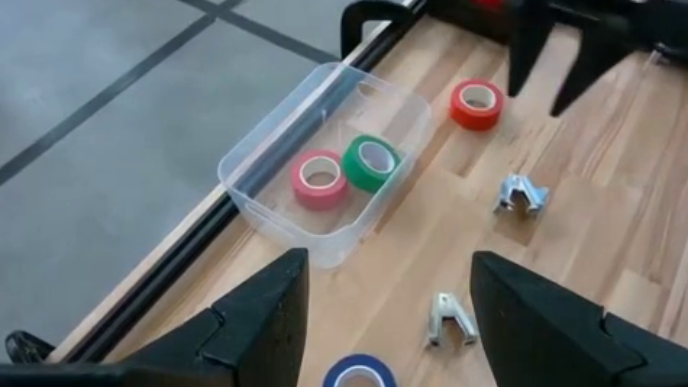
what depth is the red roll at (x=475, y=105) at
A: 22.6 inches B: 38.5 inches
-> A
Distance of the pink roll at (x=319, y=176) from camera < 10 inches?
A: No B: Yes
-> A
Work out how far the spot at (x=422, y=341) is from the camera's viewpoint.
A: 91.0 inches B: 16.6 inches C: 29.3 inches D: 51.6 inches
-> B
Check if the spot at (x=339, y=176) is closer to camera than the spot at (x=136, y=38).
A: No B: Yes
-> B
